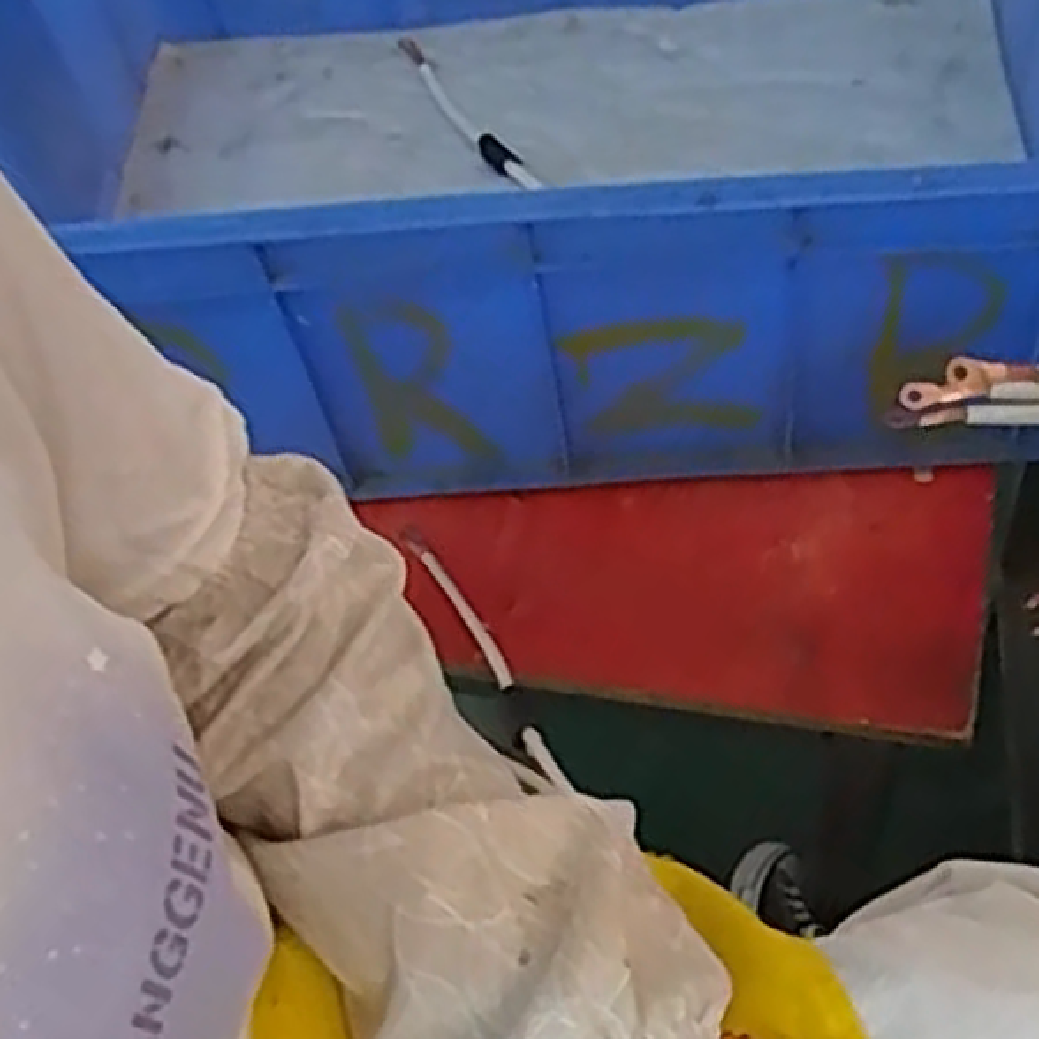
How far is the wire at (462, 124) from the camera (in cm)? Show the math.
Endpoints: (395, 39), (531, 191)
Physical size ≈ 13.1 cm
Apparent size = √((531 - 395)² + (191 - 39)²) = 204 px
Focal length ≈ 1340 px
Distance = focal length × physical size / apparent size = 1340 × 13.1 / 204 = 86.0 cm
